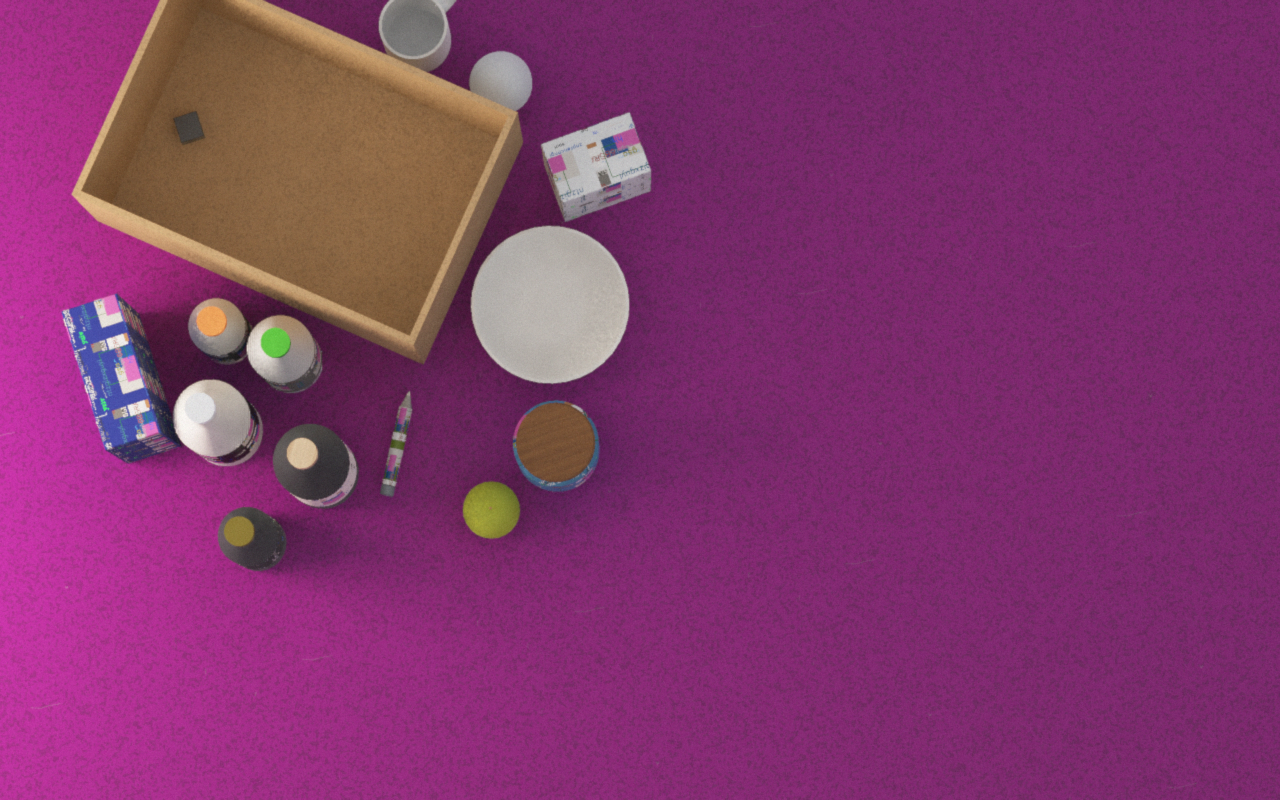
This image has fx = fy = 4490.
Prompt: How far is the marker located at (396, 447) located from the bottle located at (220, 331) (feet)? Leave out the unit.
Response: 0.9

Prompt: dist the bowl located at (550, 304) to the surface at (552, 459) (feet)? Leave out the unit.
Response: 0.7

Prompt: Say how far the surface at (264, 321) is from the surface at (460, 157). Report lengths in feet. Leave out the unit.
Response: 1.0

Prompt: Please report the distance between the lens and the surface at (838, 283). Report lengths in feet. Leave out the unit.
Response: 15.7

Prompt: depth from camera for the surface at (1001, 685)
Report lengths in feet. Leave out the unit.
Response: 15.5

